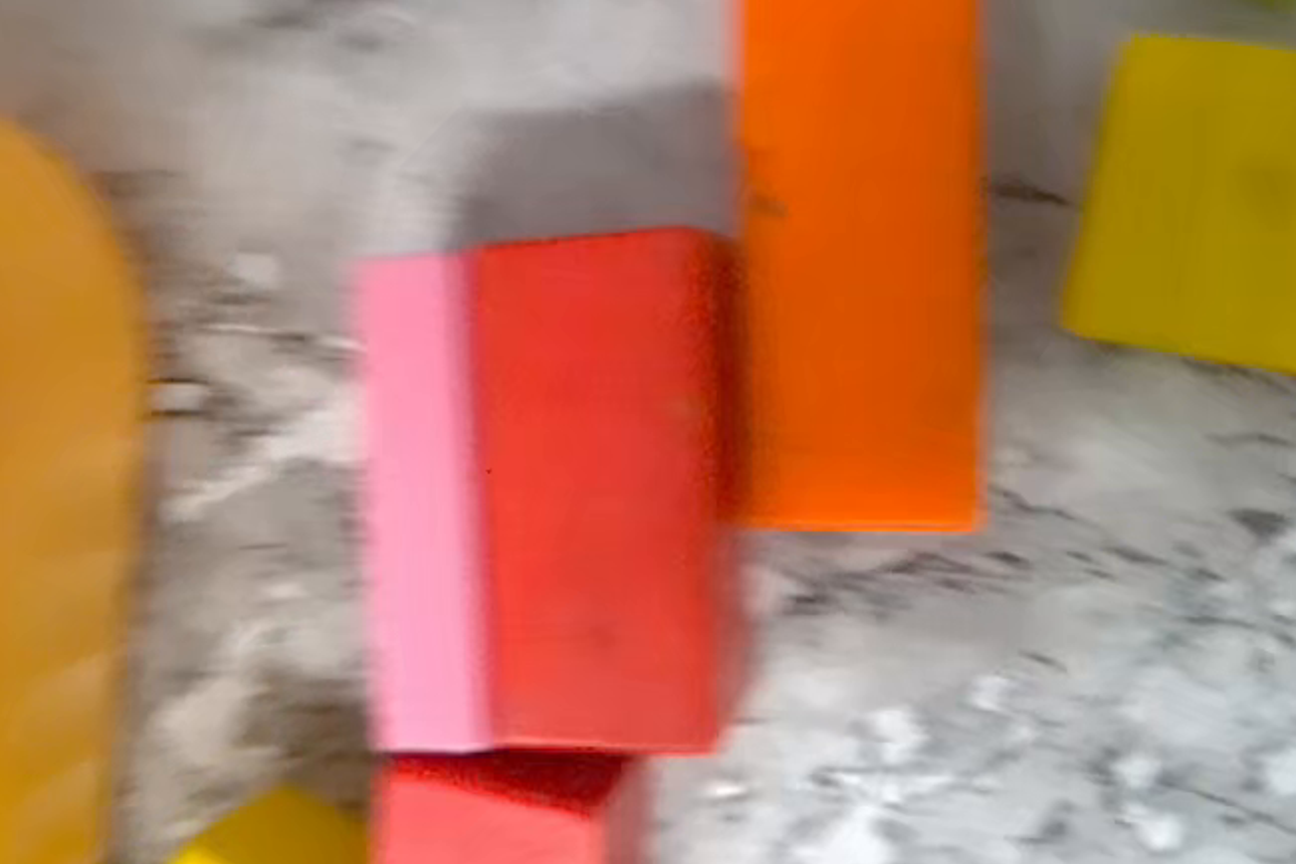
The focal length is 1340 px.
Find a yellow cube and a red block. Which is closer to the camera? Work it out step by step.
Yellow cube: at (1263, 152), depth ≈ 13.7 cm
Red block: at (598, 317), depth ≈ 16.3 cm
Comparison: 13.7 < 16.3
Answer: yellow cube
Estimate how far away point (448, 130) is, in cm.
20.2
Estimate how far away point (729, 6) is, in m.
0.186
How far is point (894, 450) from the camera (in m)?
0.165
